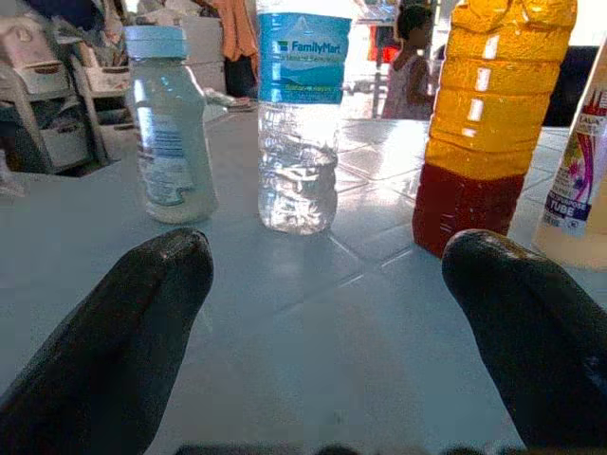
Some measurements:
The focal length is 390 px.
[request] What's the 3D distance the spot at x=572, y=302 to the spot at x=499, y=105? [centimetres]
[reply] Around 18 centimetres.
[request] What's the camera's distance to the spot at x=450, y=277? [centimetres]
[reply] Around 10 centimetres.
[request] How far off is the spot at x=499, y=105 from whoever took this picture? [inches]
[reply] Around 8 inches.
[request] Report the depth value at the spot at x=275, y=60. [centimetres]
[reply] Around 24 centimetres.
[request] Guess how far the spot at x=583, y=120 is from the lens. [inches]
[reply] Around 9 inches.
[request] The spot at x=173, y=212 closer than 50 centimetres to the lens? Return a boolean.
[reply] True
